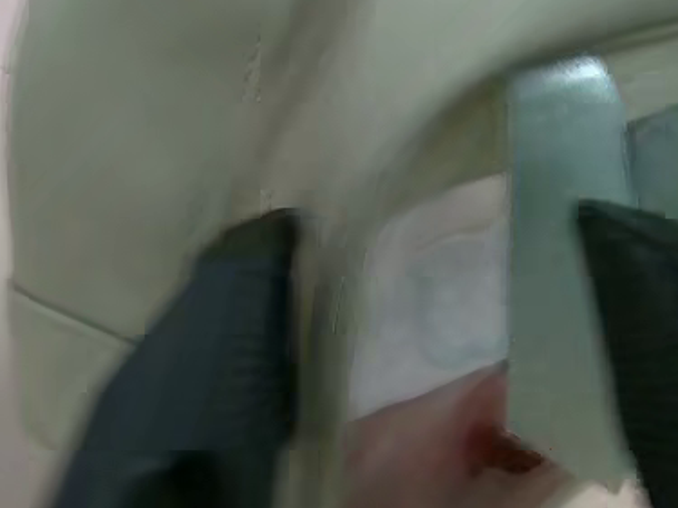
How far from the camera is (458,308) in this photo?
0.364 ft

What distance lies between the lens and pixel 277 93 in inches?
4.37

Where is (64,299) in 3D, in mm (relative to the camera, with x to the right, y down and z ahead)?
(-52, 8, 141)

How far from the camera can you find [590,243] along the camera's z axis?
10.0 centimetres

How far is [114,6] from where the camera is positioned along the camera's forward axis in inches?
4.74

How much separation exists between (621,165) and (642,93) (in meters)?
0.011

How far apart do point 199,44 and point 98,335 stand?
0.059 meters

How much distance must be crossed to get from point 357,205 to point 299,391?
2.6cm

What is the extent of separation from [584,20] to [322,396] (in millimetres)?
65

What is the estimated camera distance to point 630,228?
0.092 meters

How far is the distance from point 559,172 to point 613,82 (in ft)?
0.054

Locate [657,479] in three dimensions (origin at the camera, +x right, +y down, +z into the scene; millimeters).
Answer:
(35, 25, 80)

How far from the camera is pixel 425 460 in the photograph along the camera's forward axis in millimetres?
132

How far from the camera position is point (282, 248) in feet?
0.296

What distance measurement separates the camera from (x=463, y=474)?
0.484ft

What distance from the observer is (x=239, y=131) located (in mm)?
116

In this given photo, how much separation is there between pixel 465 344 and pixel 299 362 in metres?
0.029

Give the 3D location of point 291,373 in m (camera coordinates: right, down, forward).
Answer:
(-0.006, 0.015, 0.092)
